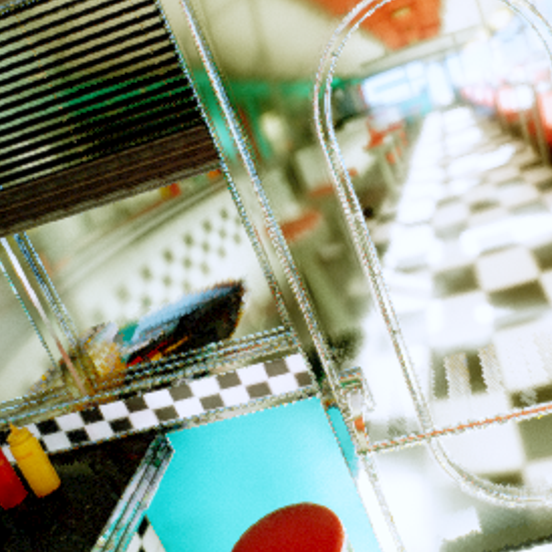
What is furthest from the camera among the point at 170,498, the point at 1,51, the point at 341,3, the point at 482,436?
the point at 170,498

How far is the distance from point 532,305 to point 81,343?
56.9 inches

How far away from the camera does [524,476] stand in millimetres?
2117

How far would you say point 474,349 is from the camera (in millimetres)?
1959

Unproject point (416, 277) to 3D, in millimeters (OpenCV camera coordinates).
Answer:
(426, -1, 1896)

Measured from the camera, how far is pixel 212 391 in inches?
85.9

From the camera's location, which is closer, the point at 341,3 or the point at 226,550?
the point at 341,3

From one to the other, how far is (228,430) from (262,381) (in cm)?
23

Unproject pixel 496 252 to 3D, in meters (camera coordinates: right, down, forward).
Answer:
(0.65, -0.07, 1.82)

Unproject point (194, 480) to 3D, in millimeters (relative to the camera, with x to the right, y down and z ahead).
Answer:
(-261, 691, 2357)

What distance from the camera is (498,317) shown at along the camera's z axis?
74.8 inches

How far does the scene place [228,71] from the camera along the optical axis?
1720 millimetres

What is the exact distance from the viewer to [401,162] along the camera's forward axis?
1.76 m

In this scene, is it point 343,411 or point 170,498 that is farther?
point 170,498

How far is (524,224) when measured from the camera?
69.5 inches

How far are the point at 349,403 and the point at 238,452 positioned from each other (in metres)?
0.47

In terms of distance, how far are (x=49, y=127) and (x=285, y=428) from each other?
3.86 ft

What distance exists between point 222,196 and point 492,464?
1.24 metres

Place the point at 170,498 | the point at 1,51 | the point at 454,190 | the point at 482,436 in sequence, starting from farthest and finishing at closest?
the point at 170,498
the point at 482,436
the point at 1,51
the point at 454,190

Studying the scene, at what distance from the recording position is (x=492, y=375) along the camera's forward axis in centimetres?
198

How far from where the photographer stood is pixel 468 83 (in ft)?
5.36

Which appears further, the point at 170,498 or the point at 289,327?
the point at 170,498

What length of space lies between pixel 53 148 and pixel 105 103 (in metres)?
0.19
